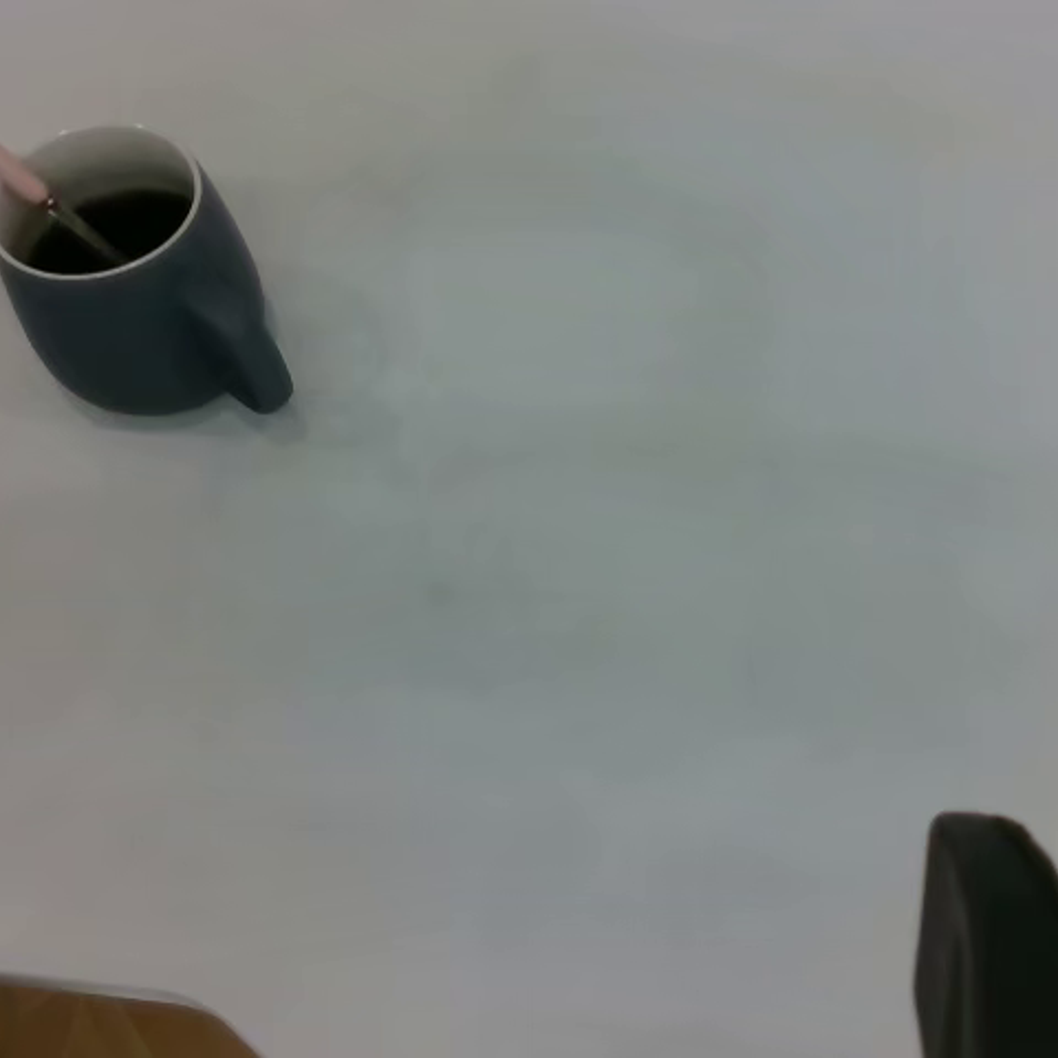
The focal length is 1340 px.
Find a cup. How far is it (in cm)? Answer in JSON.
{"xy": [153, 336], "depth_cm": 53.3}
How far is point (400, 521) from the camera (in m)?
0.543
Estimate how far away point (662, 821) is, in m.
0.485
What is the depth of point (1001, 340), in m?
0.586
